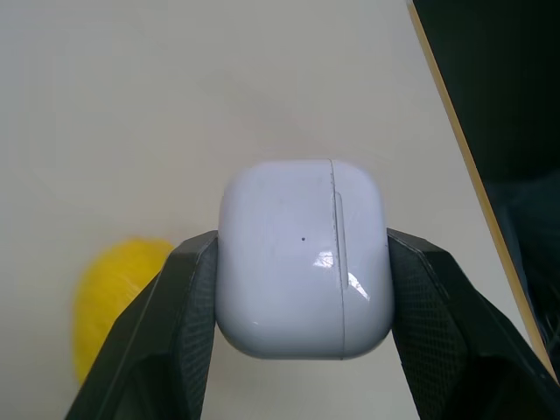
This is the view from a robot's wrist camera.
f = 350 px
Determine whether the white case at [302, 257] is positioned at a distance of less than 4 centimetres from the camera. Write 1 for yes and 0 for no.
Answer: 0
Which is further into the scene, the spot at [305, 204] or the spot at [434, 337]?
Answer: The spot at [305, 204]
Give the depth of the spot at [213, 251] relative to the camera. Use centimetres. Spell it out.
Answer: Nine centimetres
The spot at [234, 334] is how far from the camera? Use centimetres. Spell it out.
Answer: Eight centimetres
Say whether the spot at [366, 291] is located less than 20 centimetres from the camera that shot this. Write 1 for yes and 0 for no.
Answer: 1
